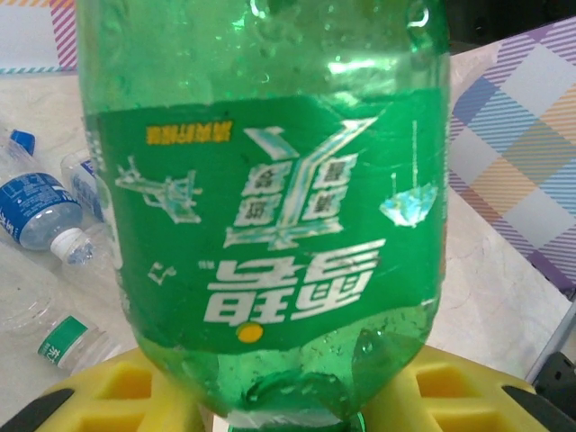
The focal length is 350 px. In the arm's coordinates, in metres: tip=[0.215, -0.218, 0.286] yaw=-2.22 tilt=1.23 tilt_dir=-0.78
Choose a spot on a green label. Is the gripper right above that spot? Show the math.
Green label: pixel (279, 220)
Going straight down, the gripper lands at: (285, 350)
Gap right in the picture ≈ -0.020 m
Gap up in the picture ≈ -0.007 m, after correcting for the viewing angle (in raw pixels, the point is above the landing spot)
Picture right, in the arm's axes = (cos(yaw), sin(yaw)) = (cos(-2.22), sin(-2.22)) = (-0.605, -0.797)
Picture up, in the arm's axes = (-sin(yaw), cos(yaw)) = (0.797, -0.605)
Move = gap right · picture right + gap up · picture up = -0.020 · (-0.605, -0.797) + (-0.007) · (0.797, -0.605) = (0.007, 0.020) m
Goal = tip + move = (0.215, -0.218) + (0.007, 0.020) = (0.222, -0.198) m
Distance to move = √(0.007² + 0.020²) = 0.021 m
Lined up (within 0.02 m)? 0.021 ≥ 0.02, so no
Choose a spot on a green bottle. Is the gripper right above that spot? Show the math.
Green bottle: pixel (266, 134)
Going straight down, the gripper lands at: (285, 350)
Gap right in the picture ≈ -0.024 m
Gap up in the picture ≈ -0.001 m
Picture right, in the arm's axes = (cos(yaw), sin(yaw)) = (cos(-2.22), sin(-2.22)) = (-0.605, -0.797)
Picture up, in the arm's axes = (-sin(yaw), cos(yaw)) = (0.797, -0.605)
Move = gap right · picture right + gap up · picture up = -0.024 · (-0.605, -0.797) + (-0.001) · (0.797, -0.605) = (0.014, 0.020) m
Goal = tip + move = (0.215, -0.218) + (0.014, 0.020) = (0.229, -0.198) m
Distance to move = √(0.014² + 0.020²) = 0.024 m
Lined up (within 0.02 m)? 0.024 ≥ 0.02, so no
